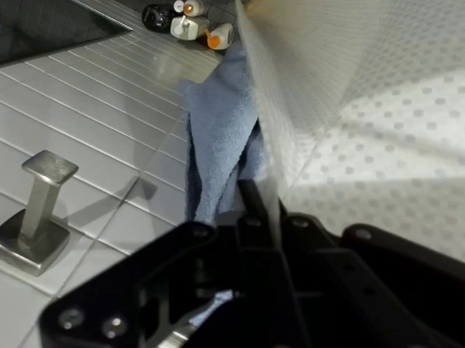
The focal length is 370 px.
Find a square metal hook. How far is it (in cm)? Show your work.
Position in the image: (39, 216)
Endpoints: (16, 266), (65, 159)
Size in the image = √((65 − 16)² + (266 − 159)²) = 118 px
Physical size ≈ 9.7 cm
Depth = focal length × physical size / size in the image = 370 × 9.7 / 118 = 30.4 cm
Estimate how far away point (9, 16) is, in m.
1.601
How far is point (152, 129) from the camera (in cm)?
61.8
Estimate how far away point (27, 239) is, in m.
0.305
